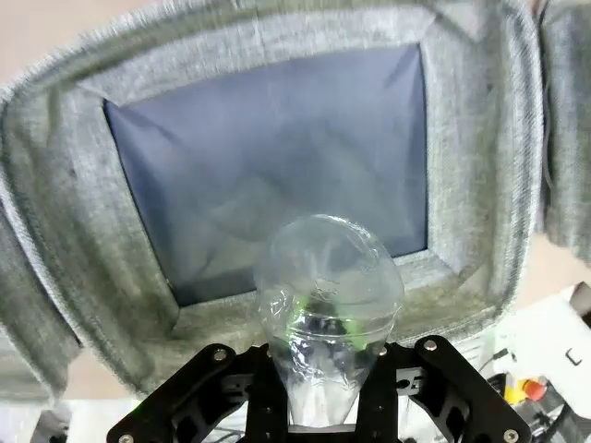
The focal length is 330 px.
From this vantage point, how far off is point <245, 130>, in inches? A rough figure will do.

8

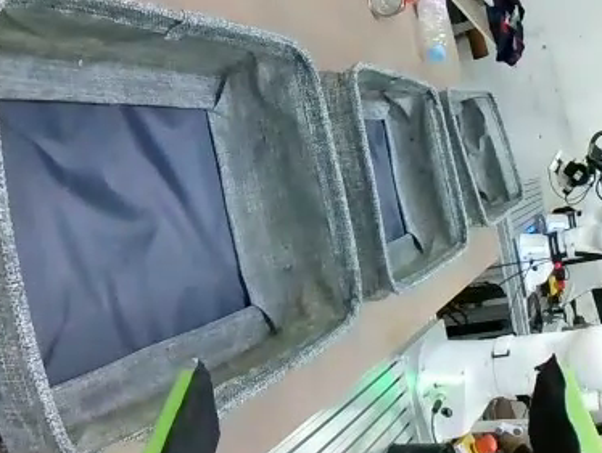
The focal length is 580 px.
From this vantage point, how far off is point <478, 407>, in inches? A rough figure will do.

40

